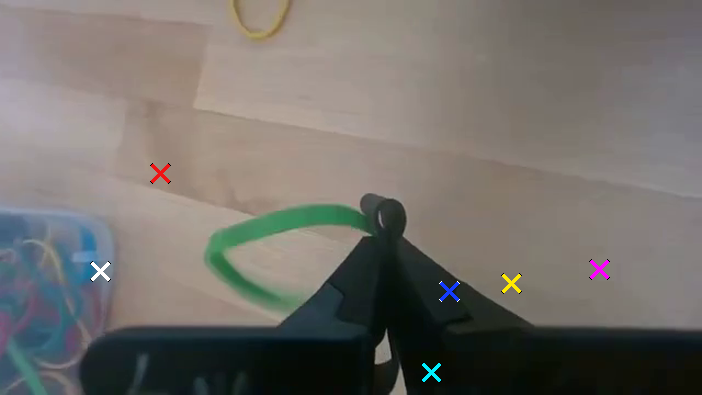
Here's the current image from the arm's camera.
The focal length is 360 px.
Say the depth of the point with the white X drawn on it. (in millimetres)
205 mm
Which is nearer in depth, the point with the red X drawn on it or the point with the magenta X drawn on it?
the point with the magenta X drawn on it
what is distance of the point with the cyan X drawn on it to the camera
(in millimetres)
67 mm
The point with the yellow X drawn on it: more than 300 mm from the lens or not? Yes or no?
no
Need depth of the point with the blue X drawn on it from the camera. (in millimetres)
70 mm
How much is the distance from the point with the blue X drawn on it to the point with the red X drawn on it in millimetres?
184 mm
